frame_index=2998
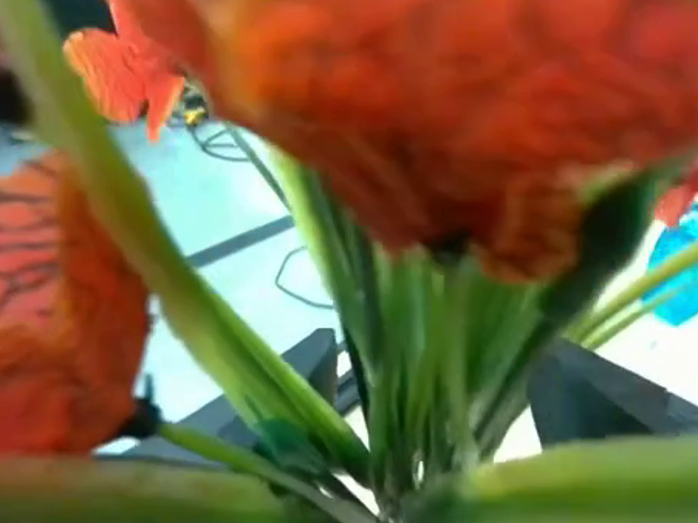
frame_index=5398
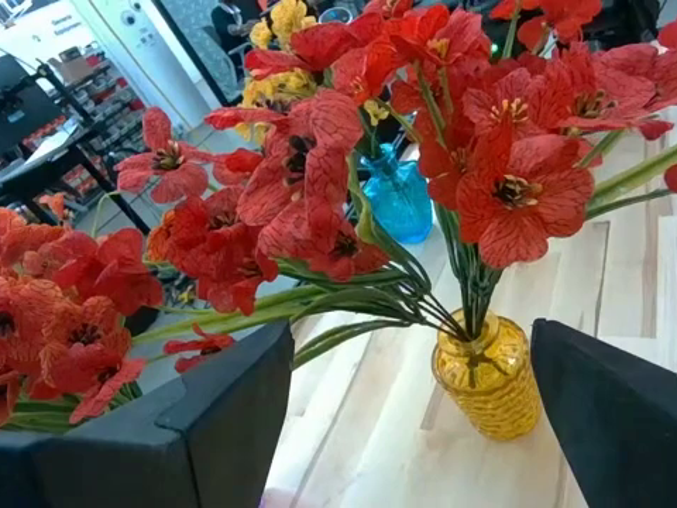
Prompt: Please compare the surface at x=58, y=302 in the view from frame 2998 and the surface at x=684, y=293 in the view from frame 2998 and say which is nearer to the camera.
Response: the surface at x=58, y=302 in the view from frame 2998

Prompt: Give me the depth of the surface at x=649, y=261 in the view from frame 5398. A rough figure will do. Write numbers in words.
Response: four hundred two millimetres

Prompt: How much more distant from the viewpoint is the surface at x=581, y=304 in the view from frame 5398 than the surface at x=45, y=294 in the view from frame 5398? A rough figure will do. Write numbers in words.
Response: two hundred twenty-seven millimetres

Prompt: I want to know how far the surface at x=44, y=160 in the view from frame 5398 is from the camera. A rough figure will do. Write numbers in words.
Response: two thousand eight hundred thirty-two millimetres

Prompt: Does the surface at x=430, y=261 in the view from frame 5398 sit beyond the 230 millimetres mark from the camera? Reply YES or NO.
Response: YES

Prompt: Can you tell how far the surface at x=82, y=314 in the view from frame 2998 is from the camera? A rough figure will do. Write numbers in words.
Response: sixty-four millimetres

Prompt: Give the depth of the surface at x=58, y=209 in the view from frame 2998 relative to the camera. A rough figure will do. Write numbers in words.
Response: sixty-five millimetres

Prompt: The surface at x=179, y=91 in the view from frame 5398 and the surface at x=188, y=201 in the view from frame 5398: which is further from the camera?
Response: the surface at x=179, y=91 in the view from frame 5398

